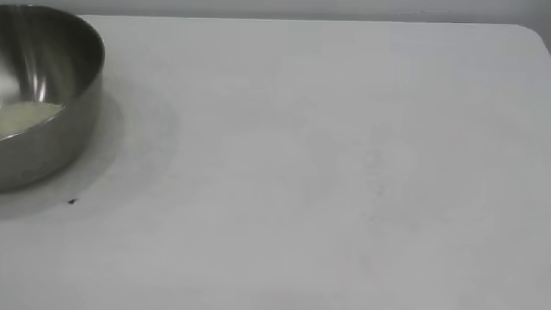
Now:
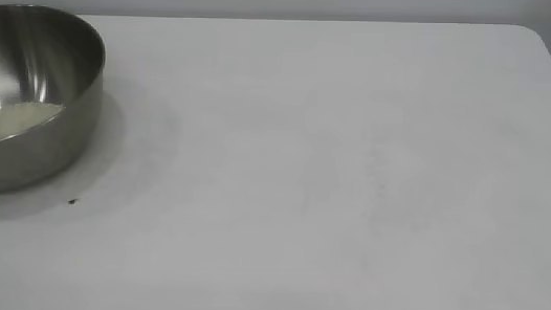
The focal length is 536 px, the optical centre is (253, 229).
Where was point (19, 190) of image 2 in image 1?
[18, 189]
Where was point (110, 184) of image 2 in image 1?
[109, 184]
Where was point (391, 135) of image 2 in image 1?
[391, 135]
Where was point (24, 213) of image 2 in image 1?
[23, 213]
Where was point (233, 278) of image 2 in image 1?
[232, 277]
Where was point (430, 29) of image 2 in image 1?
[429, 29]
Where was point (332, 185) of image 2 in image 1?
[332, 185]
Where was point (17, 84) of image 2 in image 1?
[16, 84]
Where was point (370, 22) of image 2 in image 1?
[370, 22]
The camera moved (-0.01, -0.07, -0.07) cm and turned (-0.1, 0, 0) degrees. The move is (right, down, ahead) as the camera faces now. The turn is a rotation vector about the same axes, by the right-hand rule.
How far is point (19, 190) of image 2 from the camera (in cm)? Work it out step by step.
Same point in image 1: (18, 189)
Lens distortion: small
Corrected for the turn = (18, 189) rotated by (0.1, 0, 0) degrees = (18, 188)
Disparity in y = 188 - 190 = -2 px, too small to triangulate
Depth by eye ≈ 44.1 cm
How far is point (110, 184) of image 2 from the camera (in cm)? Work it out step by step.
Same point in image 1: (109, 184)
Lens distortion: small
Corrected for the turn = (109, 184) rotated by (0.1, 0, 0) degrees = (109, 183)
Disparity in x = 109 - 110 = -1 px, too small to triangulate
Depth by eye ≈ 44.2 cm
